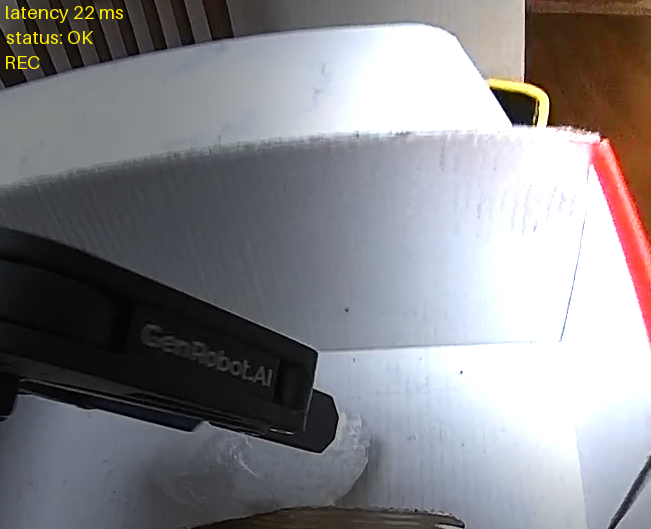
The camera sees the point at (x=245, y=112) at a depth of forty-five centimetres.
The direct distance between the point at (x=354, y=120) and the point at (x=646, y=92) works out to one hundred seventy-two centimetres.
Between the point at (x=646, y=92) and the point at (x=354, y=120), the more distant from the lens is the point at (x=646, y=92).
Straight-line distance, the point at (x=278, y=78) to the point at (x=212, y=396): thirty-nine centimetres.
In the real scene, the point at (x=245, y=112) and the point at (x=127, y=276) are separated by thirty-six centimetres, point to point.
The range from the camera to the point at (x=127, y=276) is eleven centimetres.
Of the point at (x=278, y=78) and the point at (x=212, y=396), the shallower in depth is the point at (x=212, y=396).
